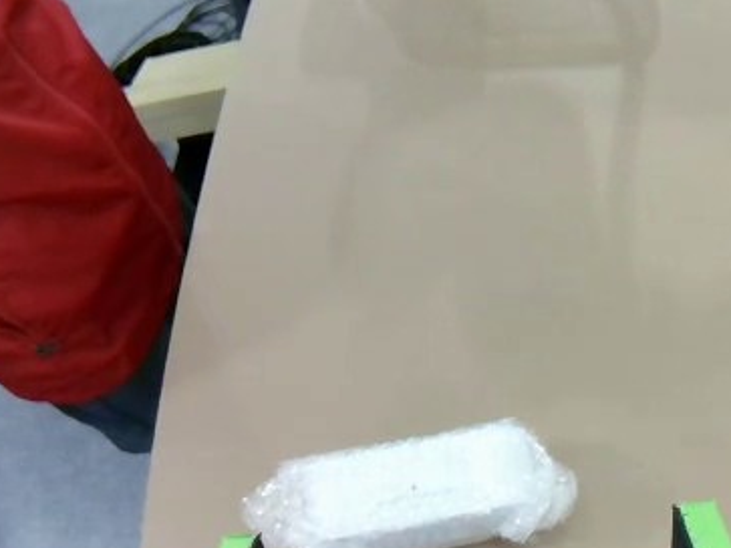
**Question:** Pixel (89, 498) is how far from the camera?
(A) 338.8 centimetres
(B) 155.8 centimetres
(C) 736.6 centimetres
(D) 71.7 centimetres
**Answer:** (B) 155.8 centimetres

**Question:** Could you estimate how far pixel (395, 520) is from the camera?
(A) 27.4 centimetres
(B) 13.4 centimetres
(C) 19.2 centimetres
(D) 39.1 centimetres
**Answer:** (D) 39.1 centimetres

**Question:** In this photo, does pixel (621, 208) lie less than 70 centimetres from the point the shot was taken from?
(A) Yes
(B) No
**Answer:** (A) Yes

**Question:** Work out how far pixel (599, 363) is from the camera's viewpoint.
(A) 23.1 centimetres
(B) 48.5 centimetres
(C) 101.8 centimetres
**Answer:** (B) 48.5 centimetres

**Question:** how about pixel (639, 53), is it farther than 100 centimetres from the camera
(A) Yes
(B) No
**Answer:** (B) No

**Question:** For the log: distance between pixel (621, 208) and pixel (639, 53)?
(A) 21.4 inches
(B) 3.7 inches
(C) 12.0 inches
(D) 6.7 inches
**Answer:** (D) 6.7 inches

